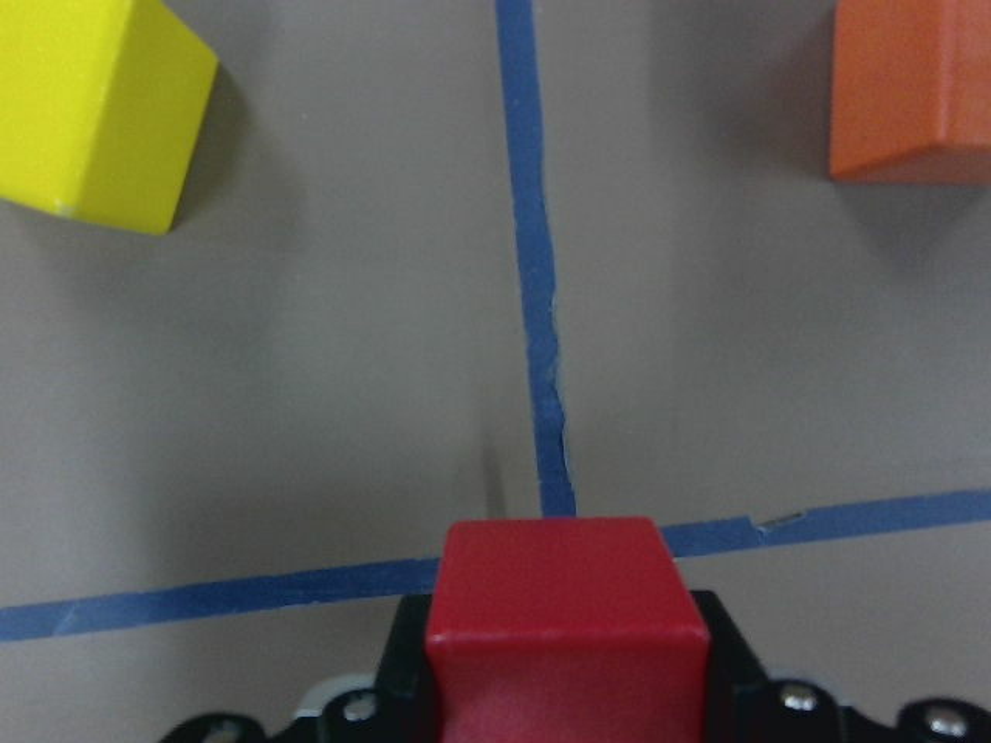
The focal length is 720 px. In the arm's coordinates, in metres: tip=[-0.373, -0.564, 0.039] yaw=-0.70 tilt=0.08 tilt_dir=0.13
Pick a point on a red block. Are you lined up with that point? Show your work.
Red block: pixel (569, 635)
Going straight down, the gripper lands at: (555, 631)
Offset right in the picture ≈ -0.001 m
Offset up in the picture ≈ 0.012 m
Picture right, in the arm's axes = (cos(yaw), sin(yaw)) = (cos(-0.70), sin(-0.70)) = (0.765, -0.644)
Picture up, in the arm's axes = (-sin(yaw), cos(yaw)) = (0.644, 0.765)
Move = offset right * picture right + offset up * picture up = -0.001 * (0.765, -0.644) + 0.012 * (0.644, 0.765) = (0.007, 0.010) m
Target = tip + move = (-0.373, -0.564) + (0.007, 0.010) = (-0.366, -0.554) m
Distance to move = sqrt(0.007^2 + 0.010^2) = 0.012 m
Lined up (within 0.02 m)? 0.012 < 0.02, so yes
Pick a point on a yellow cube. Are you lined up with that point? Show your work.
Yellow cube: pixel (104, 78)
Going straight down, the gripper lands at: (555, 631)
Offset right in the picture ≈ -0.088 m
Offset up in the picture ≈ 0.118 m
Picture right, in the arm's axes = (cos(yaw), sin(yaw)) = (cos(-0.70), sin(-0.70)) = (0.765, -0.644)
Picture up, in the arm's axes = (-sin(yaw), cos(yaw)) = (0.644, 0.765)
Move = offset right * picture right + offset up * picture up = -0.088 * (0.765, -0.644) + 0.118 * (0.644, 0.765) = (0.009, 0.147) m
Target = tip + move = (-0.373, -0.564) + (0.009, 0.147) = (-0.364, -0.417) m
Distance to move = sqrt(0.009^2 + 0.147^2) = 0.147 m
Lined up (within 0.02 m)? 0.147 >= 0.02, so no
